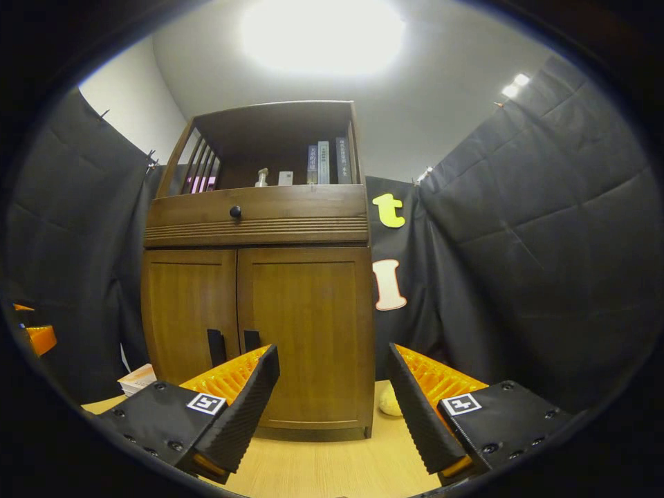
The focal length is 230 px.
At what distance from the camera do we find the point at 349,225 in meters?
0.463

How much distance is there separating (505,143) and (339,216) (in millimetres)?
864

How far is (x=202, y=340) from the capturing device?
15.02 inches

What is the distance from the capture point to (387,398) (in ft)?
1.782

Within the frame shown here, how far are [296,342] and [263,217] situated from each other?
29.9cm

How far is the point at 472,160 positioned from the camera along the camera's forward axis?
867 mm

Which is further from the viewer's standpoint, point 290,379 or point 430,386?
point 290,379

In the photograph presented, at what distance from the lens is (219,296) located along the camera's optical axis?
1.348ft

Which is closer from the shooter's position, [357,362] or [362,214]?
[357,362]

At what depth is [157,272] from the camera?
1.330 ft

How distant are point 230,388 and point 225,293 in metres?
0.373

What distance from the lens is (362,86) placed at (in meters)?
1.383

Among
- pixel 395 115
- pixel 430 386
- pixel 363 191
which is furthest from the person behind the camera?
pixel 395 115

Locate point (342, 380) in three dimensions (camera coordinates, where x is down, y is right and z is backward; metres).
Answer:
(0.303, 0.019, -0.379)

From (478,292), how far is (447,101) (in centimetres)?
187.3

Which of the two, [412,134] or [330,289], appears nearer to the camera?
[330,289]

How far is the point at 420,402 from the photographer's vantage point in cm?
6.9

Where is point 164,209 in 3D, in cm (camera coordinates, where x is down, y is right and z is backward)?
(-11.5, -42.4, -44.2)

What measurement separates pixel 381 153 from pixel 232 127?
4.316 ft

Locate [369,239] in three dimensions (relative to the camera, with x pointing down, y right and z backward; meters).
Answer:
(-0.022, 0.077, -0.460)

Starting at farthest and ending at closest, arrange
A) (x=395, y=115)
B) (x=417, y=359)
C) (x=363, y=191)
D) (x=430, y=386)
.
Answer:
1. (x=395, y=115)
2. (x=363, y=191)
3. (x=417, y=359)
4. (x=430, y=386)

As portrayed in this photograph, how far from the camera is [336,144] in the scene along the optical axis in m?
0.699

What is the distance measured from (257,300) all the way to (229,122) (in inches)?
28.98
